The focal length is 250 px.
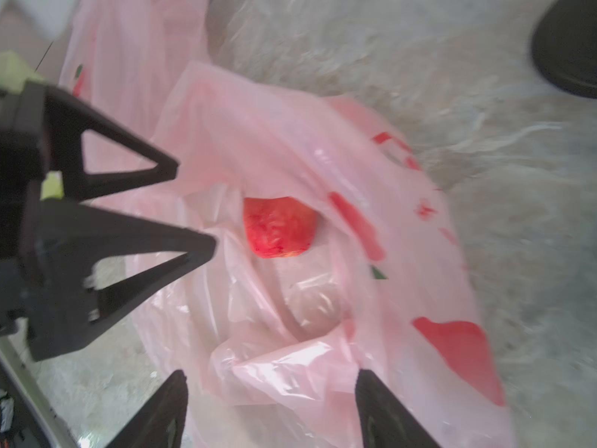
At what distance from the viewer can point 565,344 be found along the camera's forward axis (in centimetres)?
21.8

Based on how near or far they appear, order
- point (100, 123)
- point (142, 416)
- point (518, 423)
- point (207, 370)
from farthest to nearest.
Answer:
point (207, 370) > point (518, 423) > point (100, 123) > point (142, 416)

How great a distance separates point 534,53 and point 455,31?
79 millimetres

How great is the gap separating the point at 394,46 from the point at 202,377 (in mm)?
427

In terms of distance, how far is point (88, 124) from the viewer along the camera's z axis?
5.46 inches

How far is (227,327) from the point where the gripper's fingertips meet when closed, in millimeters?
208

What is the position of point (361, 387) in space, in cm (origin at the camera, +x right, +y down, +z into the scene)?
(2.2, 5.3, 8.9)

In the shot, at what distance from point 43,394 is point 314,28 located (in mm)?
615

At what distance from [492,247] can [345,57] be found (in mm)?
262

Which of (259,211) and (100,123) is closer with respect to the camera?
(100,123)

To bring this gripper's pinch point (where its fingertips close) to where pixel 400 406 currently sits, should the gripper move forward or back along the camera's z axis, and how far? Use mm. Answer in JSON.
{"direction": "back", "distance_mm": 19}

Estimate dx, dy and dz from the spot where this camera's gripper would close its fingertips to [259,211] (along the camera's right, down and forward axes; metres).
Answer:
(-0.028, -0.064, 0.136)

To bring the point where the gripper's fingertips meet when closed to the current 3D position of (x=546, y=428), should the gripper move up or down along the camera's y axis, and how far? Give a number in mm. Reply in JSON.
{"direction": "down", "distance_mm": 91}

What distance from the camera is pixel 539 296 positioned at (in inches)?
9.01

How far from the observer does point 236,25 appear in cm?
40.0

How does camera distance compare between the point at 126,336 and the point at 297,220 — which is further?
the point at 126,336

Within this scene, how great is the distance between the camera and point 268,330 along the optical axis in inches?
10.55

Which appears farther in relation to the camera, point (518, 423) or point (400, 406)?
point (518, 423)

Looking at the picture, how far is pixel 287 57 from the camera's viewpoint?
35.9cm

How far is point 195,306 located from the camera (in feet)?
0.967

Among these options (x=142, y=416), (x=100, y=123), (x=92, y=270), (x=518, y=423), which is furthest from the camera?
(x=518, y=423)

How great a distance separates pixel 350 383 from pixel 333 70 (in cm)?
32.8

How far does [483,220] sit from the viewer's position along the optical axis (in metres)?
0.253

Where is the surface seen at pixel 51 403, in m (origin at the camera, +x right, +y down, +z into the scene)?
(-0.346, 0.235, 0.306)

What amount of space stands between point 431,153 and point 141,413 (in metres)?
0.304

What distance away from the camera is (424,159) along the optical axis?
279 mm

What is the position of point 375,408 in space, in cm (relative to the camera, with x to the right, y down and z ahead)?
(2.3, 5.3, 7.7)
